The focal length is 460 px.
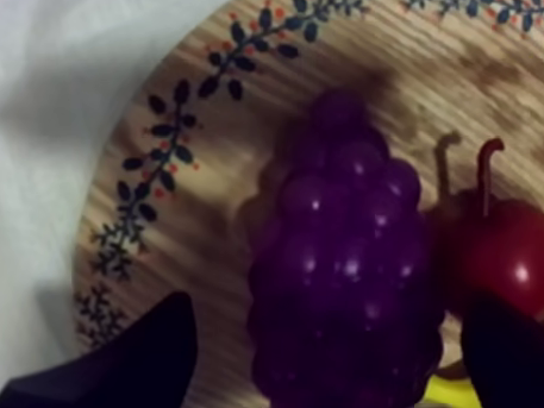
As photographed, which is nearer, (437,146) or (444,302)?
(444,302)

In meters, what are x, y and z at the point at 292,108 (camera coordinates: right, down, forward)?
(0.007, -0.036, 0.170)

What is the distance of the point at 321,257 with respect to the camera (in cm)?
13.1

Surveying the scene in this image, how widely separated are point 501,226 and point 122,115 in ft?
0.47

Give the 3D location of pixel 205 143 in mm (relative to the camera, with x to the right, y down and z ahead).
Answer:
(-25, -23, 171)

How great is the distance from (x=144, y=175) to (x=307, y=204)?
0.231 ft

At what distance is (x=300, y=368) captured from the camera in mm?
130

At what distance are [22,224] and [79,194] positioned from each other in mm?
34

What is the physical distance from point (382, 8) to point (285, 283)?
0.360 ft

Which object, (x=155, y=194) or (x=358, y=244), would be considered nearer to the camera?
(x=358, y=244)

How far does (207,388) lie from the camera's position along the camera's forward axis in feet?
0.60

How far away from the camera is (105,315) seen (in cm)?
17.7

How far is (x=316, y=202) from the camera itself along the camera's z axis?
0.440ft

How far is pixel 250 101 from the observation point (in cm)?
16.9

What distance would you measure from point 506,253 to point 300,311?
68 mm

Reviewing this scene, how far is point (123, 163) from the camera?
170 millimetres

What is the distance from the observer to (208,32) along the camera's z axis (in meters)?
0.17

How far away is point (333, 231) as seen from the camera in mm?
132

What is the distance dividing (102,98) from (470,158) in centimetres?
15.3

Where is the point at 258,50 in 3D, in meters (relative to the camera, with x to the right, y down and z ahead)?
(-0.006, -0.057, 0.166)

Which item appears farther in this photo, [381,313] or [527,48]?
[527,48]
